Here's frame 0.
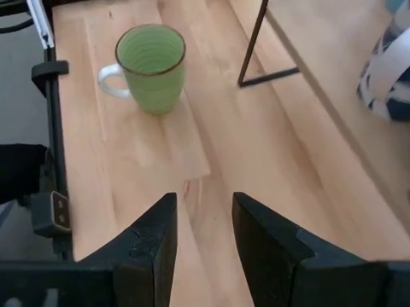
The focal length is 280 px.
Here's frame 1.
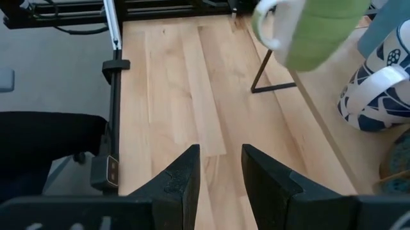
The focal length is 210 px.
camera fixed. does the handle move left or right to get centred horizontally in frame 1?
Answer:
left
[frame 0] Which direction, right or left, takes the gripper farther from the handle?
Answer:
right
